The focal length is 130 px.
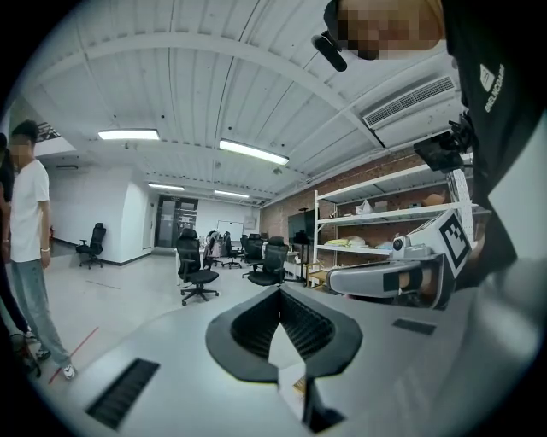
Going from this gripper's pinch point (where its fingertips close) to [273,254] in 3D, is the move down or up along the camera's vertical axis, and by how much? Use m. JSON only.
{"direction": "down", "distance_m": 0.577}

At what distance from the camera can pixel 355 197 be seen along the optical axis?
76.81 inches

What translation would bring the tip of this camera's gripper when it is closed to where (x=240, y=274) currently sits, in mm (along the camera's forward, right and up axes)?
(3224, -983, -1437)

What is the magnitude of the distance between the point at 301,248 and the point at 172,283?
114.70 inches

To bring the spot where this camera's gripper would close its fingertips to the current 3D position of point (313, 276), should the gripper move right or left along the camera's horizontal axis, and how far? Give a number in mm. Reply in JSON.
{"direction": "right", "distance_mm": 463}

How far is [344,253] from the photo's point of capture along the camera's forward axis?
7.302ft

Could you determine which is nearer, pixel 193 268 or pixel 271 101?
pixel 271 101

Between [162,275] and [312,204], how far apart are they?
13.053 ft

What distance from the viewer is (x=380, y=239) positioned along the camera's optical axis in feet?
5.428

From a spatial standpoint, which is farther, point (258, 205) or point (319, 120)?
point (258, 205)

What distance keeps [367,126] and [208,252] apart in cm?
379.0

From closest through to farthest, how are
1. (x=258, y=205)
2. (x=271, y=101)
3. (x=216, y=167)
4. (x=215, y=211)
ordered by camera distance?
1. (x=271, y=101)
2. (x=216, y=167)
3. (x=215, y=211)
4. (x=258, y=205)

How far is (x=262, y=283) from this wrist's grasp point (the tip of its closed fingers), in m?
1.953

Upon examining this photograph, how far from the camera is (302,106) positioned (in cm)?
138.2

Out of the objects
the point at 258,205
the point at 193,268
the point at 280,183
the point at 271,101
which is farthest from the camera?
the point at 258,205

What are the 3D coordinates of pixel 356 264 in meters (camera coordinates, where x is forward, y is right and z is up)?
(1.964, 1.409, -0.760)

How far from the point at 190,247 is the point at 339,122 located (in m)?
3.180

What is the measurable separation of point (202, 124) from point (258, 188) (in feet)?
9.755

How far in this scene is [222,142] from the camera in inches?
65.45

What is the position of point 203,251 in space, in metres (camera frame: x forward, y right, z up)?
(2.400, -1.477, -0.632)

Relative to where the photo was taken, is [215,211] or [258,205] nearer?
[215,211]

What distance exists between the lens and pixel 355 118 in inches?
48.53

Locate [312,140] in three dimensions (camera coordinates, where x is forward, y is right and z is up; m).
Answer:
(2.057, 0.659, 1.457)

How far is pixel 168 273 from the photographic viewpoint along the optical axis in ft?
7.999

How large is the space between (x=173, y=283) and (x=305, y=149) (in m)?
3.795

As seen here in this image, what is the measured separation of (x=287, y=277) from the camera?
330.0 centimetres

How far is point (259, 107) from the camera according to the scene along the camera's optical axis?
1428mm
